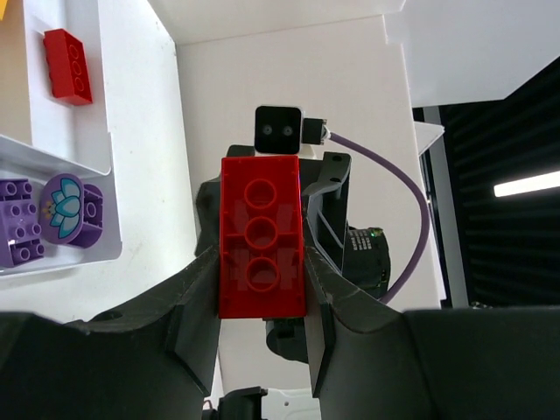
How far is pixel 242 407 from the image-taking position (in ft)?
1.58

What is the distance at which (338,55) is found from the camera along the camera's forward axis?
821mm

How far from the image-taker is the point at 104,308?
0.38m

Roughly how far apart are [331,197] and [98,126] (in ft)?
0.87

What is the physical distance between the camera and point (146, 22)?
620mm

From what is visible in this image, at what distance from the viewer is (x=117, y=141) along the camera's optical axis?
1.496 ft

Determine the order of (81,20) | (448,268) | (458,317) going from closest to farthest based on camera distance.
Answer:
(458,317) < (81,20) < (448,268)

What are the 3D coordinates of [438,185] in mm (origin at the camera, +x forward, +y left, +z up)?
(3704, -1706, 325)

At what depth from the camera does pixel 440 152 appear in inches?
146.10

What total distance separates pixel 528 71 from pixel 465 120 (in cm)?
254.7

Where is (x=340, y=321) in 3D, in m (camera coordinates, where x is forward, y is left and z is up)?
(0.069, -0.012, -0.022)

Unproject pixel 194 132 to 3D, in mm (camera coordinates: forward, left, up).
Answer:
(825, 210, 199)

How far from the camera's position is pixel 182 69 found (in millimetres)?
832

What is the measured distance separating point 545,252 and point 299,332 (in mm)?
3368

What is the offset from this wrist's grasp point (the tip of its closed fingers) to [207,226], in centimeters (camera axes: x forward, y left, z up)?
(3.5, 3.4, 1.0)

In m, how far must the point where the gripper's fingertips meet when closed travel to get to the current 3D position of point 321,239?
0.08

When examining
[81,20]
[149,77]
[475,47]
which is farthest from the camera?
[475,47]

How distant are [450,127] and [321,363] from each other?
13.716 feet

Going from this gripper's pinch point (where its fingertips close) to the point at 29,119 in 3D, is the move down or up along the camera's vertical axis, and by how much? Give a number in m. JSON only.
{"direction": "up", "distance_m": 0.088}

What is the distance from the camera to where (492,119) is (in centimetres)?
317.7

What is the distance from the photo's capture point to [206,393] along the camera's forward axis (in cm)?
10.5

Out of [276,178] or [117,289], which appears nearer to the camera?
[276,178]

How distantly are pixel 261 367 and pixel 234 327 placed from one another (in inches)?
4.39

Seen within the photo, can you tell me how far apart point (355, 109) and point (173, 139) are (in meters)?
0.43

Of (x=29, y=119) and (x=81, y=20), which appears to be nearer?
(x=29, y=119)

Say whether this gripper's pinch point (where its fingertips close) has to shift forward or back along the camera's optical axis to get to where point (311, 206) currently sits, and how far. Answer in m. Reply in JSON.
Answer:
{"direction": "forward", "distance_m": 0.039}

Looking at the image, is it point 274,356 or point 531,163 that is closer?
point 274,356
